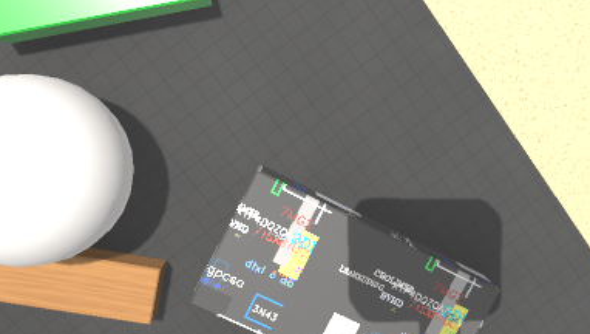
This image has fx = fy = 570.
**Question:** Camera-to-box at pixel x=343, y=289 range?
(A) 0.153 meters (B) 0.229 meters (C) 0.341 meters
**Answer:** B

**Question:** Camera-to-ball at pixel x=23, y=170 range?
(A) 0.177 meters (B) 0.313 meters
**Answer:** A

**Question:** Camera-to-block at pixel x=79, y=285 range?
(A) 0.235 meters (B) 0.835 meters (C) 1.575 meters (D) 0.443 meters
**Answer:** A

**Question:** Camera-to-surface at x=437, y=112 range?
(A) 0.240 meters (B) 0.124 meters
**Answer:** A

**Question:** Camera-to-surface at x=311, y=257 range?
(A) 0.227 meters (B) 0.459 meters (C) 0.112 meters (D) 0.930 meters
**Answer:** A

**Question:** Camera-to-surface at x=396, y=61 range?
(A) 0.079 meters (B) 0.046 meters (C) 0.137 meters (D) 0.237 meters
**Answer:** D

**Question:** Is it more than 0.16 meters from the camera to the surface at x=473, y=183?
(A) Yes (B) No
**Answer:** A

**Question:** What's the z-distance of the surface at x=238, y=23 from the camera?
(A) 0.235 meters (B) 0.134 meters (C) 0.076 meters
**Answer:** A

